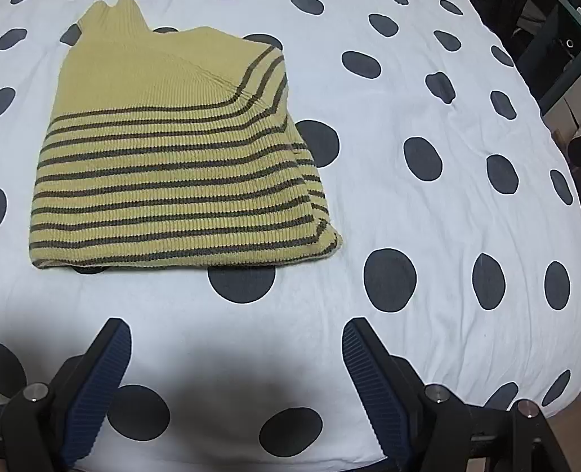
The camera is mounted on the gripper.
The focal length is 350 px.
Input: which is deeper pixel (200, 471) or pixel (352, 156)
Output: Of the pair pixel (200, 471) and pixel (352, 156), the one farther out is pixel (352, 156).
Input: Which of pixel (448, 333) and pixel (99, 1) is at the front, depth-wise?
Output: Between pixel (448, 333) and pixel (99, 1), the one more in the foreground is pixel (448, 333).
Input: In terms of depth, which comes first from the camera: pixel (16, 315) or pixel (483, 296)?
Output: Looking at pixel (16, 315) and pixel (483, 296), what sits nearer the lens is pixel (16, 315).
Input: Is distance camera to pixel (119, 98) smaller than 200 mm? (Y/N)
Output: N
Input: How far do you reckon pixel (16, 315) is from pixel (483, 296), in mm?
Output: The distance from pixel (16, 315) to pixel (483, 296) is 474 mm.
